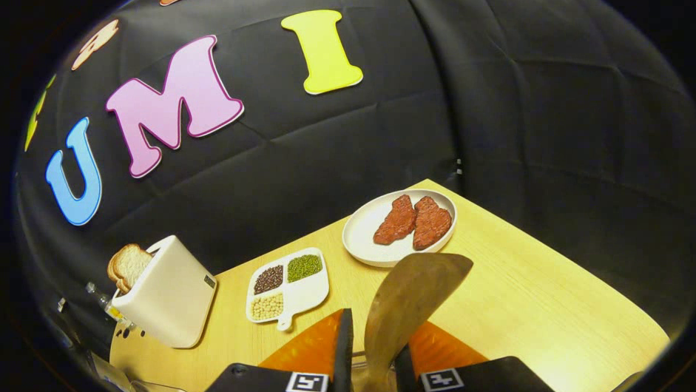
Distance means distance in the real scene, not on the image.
(1) Now find how far point x=389, y=234 is from point x=248, y=69.
Solution: 0.53 m
(2) In terms of depth, which comes first from the camera: point x=481, y=132 or point x=370, y=303?
Solution: point x=370, y=303
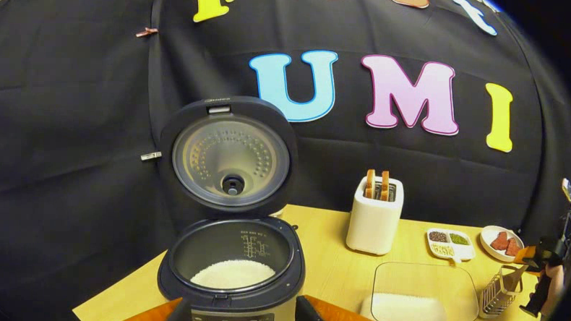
(3) Now find how far point x=311, y=268 is from point x=405, y=153.
Solution: 0.55 m
(4) In terms of depth, which comes first from the camera: point x=277, y=32 or point x=381, y=215?
Solution: point x=381, y=215
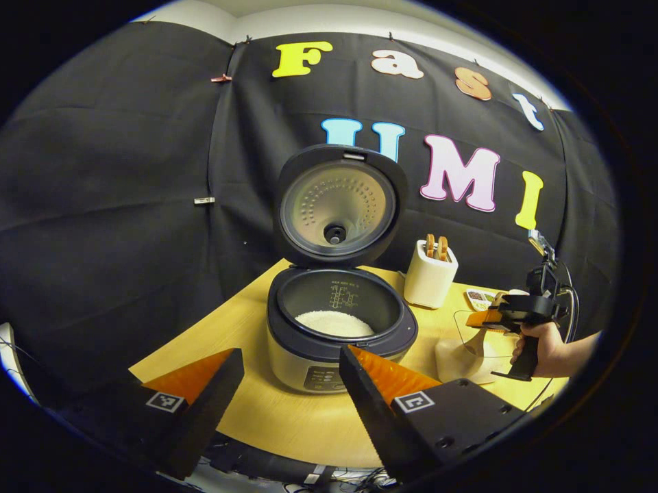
(5) Now find how far point x=313, y=331 is from point x=284, y=148.
Solution: 0.84 m
(6) In terms of depth, which comes first from the camera: point x=265, y=413 or point x=284, y=148?
Solution: point x=265, y=413
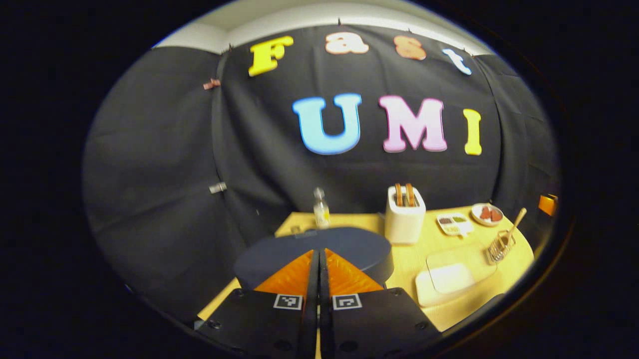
(7) Now find how far point x=198, y=252 is from point x=273, y=82.
Solution: 1.11 m
(8) In terms of depth, which comes first from the camera: point x=413, y=235 or point x=446, y=129?
Solution: point x=413, y=235
